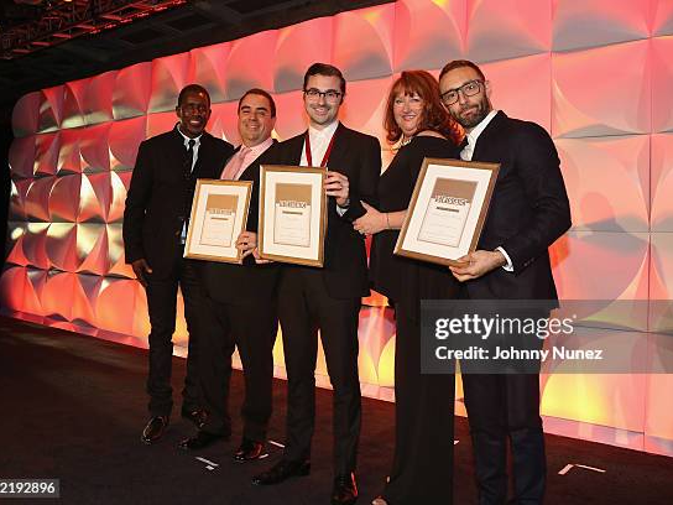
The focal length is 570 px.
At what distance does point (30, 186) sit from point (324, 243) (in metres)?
6.30

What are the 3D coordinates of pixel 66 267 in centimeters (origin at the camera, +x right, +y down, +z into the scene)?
(-307, 18, 656)

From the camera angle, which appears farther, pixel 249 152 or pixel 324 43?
pixel 324 43

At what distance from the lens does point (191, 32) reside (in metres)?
6.15

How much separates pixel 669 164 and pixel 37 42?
246 inches

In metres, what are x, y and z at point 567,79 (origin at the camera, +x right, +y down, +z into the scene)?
(1.37, -1.02, 3.33)

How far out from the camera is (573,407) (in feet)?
10.9

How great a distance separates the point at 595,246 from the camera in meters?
3.25

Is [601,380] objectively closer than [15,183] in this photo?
Yes

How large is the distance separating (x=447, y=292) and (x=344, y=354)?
520 mm

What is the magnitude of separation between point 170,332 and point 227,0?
12.1 ft

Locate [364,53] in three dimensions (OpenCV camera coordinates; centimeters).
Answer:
(21, -146, 418)

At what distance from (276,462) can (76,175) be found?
4.97 metres

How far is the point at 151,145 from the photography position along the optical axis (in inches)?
124

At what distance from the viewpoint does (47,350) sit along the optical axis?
534 cm

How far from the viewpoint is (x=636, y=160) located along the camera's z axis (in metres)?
3.12

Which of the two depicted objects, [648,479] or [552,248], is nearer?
[648,479]

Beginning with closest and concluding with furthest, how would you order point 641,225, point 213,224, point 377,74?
point 213,224, point 641,225, point 377,74

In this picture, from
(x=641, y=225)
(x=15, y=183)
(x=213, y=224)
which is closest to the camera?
(x=213, y=224)

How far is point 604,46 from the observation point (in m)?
3.22

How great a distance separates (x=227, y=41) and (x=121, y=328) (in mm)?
3088

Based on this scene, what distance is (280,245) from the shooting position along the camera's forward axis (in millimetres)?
2242

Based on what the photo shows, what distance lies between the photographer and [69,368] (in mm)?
4713
